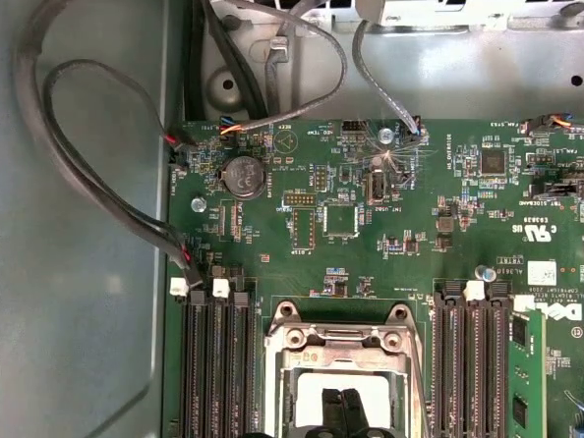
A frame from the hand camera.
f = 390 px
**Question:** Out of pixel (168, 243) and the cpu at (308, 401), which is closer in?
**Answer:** pixel (168, 243)

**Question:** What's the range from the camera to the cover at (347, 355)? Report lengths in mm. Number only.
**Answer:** 179

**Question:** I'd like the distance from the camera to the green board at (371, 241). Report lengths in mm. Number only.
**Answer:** 190

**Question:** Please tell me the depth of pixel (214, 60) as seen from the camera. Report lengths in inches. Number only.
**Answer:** 8.7

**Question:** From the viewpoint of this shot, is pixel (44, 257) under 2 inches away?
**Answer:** No

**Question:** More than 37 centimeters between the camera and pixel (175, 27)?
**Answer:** No

